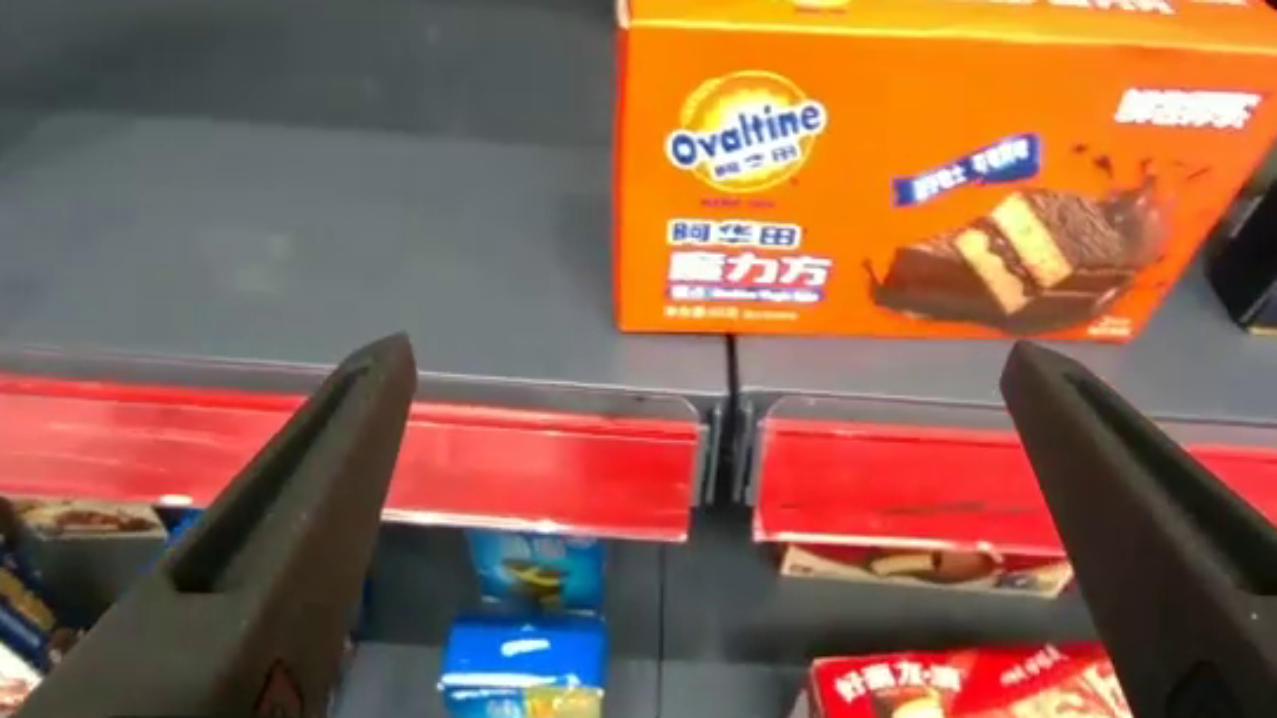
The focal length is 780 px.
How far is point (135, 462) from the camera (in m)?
0.24
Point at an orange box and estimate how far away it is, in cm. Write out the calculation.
Pixel: (944, 163)
Edges: (614, 144), (1263, 157)
Span in pixels = √((1263 - 614)² + (157 - 144)²) = 649 px
Real span ≈ 17.6 cm
Depth = focal length × real span / span in pixels = 780 × 17.6 / 649 = 21.2 cm
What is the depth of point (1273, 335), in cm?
27.1
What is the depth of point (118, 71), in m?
0.34
